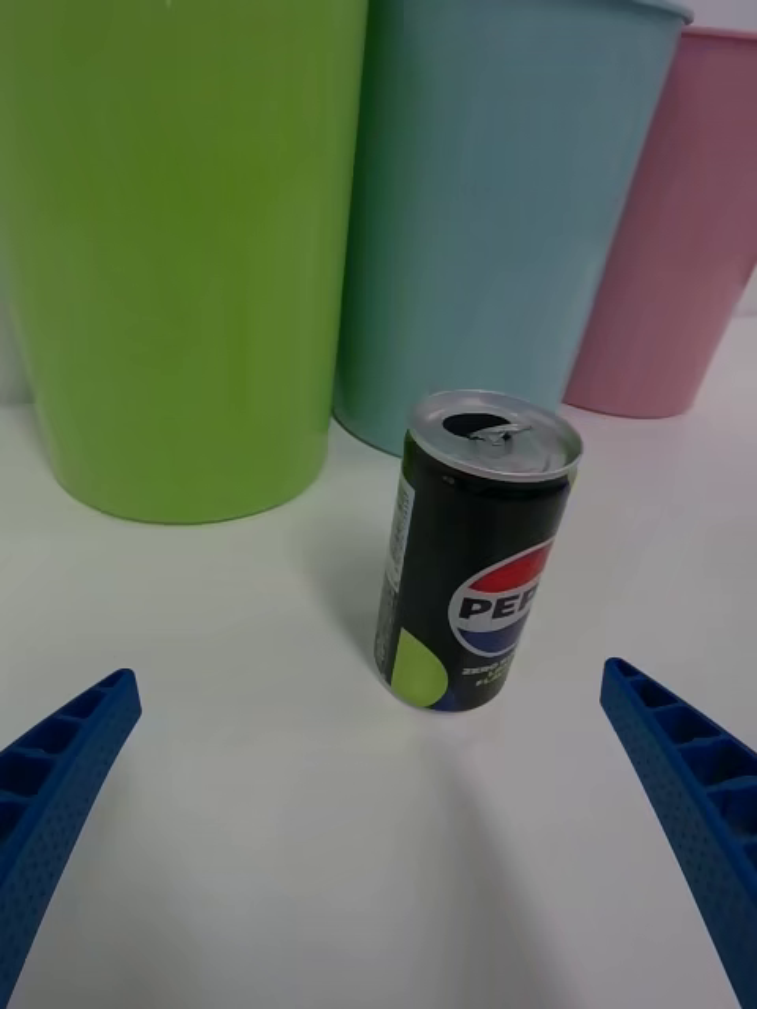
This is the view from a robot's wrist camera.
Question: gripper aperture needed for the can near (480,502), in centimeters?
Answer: ~4.8 centimeters

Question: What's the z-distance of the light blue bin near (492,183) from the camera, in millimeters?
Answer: ~276 millimeters

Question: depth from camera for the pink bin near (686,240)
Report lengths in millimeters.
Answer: ~375 millimeters

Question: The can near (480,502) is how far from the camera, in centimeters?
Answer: ~16.9 centimeters

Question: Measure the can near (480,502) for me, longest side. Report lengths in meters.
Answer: ~0.112 meters

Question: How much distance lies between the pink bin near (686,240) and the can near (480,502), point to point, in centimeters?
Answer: ~30.7 centimeters

